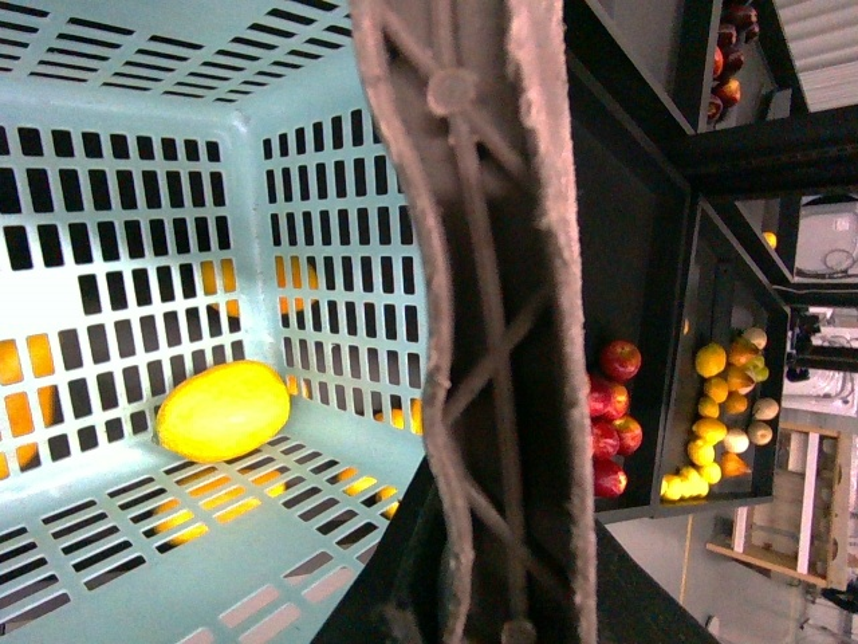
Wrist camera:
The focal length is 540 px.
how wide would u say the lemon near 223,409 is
5.5cm
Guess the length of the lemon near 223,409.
7.8cm
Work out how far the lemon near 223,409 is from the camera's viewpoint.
30.7cm
